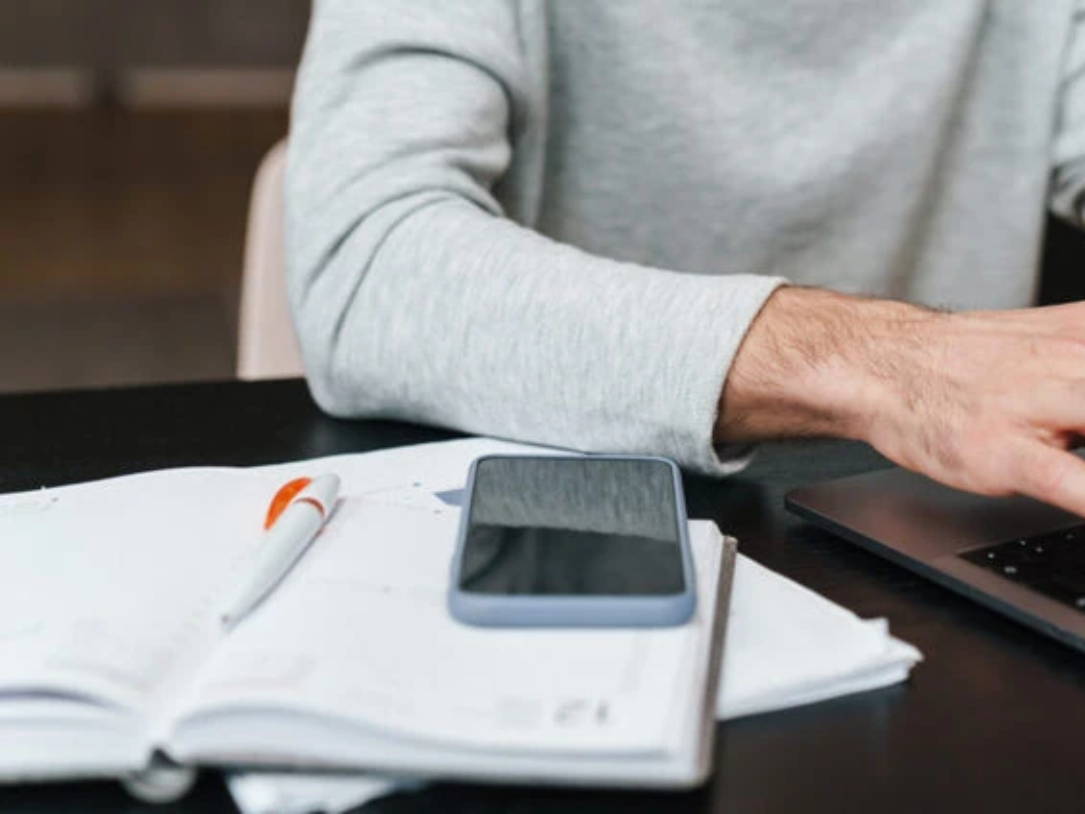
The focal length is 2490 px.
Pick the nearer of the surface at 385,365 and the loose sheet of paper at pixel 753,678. loose sheet of paper at pixel 753,678
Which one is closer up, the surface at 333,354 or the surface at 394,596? surface at 394,596
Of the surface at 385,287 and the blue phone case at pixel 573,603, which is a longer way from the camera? surface at 385,287
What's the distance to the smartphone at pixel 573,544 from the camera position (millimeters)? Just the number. 786
